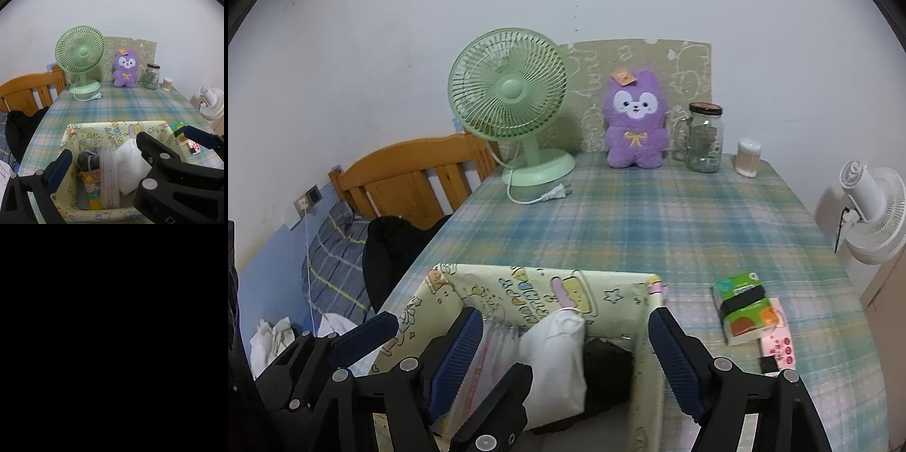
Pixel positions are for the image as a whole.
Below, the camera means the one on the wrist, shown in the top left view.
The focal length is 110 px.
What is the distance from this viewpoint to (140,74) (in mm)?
619

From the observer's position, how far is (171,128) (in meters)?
0.28

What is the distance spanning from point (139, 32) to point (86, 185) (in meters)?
0.70

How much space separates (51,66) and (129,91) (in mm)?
509

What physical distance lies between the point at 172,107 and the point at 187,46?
509mm

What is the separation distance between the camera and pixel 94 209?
11.3 cm

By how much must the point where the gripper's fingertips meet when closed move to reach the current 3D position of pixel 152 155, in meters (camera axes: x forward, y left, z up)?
(-0.060, -0.027, 0.015)

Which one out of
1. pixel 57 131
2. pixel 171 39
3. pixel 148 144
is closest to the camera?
pixel 148 144

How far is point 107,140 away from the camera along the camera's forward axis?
0.20 metres

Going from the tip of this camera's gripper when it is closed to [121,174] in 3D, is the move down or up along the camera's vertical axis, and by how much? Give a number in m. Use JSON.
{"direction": "down", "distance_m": 0.058}

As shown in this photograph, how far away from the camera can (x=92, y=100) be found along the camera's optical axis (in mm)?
452

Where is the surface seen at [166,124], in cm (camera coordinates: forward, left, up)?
(19.1, -10.8, -2.2)

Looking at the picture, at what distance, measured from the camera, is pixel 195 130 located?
4.32 inches

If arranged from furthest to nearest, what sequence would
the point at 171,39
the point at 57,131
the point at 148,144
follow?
the point at 171,39
the point at 57,131
the point at 148,144

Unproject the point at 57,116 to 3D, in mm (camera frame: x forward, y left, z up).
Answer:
(360, 204, -14)

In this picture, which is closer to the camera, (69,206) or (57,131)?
(69,206)

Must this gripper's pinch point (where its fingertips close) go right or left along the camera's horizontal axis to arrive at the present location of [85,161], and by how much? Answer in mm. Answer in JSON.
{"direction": "left", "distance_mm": 49}

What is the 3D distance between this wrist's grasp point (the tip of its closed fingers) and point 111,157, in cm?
4.4

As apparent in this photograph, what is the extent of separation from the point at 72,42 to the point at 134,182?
463 millimetres

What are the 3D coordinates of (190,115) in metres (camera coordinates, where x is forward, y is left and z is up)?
(0.376, -0.348, -0.009)

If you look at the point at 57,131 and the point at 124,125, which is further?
the point at 57,131

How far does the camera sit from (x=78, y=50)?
1.127ft

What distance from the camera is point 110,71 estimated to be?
2.028 feet

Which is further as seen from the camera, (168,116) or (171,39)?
(171,39)

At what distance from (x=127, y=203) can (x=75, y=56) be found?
1.555 feet

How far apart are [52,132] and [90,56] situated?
31.9 cm

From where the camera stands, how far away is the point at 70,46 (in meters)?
0.33
